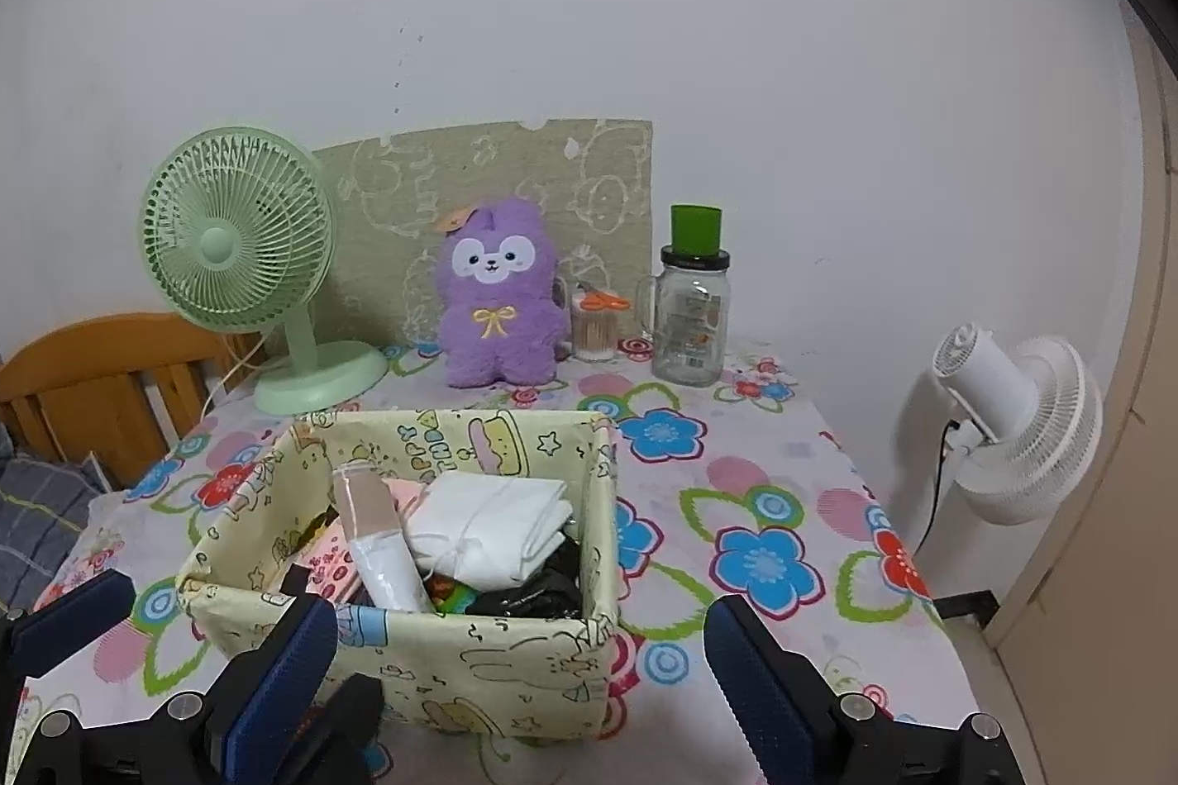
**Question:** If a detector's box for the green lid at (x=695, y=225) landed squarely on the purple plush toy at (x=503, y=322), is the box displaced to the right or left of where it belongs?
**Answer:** left

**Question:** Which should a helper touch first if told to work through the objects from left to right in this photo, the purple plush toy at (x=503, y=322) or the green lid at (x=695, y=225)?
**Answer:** the purple plush toy

